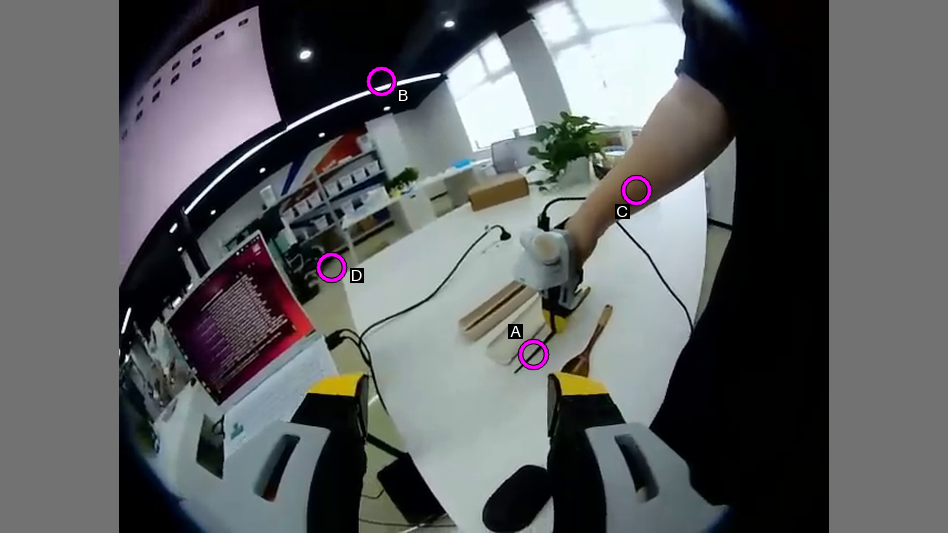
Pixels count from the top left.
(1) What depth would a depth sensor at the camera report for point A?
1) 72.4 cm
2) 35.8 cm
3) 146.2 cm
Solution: 2
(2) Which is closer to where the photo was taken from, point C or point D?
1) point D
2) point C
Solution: 2
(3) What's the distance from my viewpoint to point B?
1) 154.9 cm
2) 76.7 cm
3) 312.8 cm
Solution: 3
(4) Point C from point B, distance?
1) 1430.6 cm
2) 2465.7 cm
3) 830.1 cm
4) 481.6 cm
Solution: 4
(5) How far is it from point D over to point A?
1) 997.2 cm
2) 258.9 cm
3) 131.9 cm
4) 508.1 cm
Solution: 4
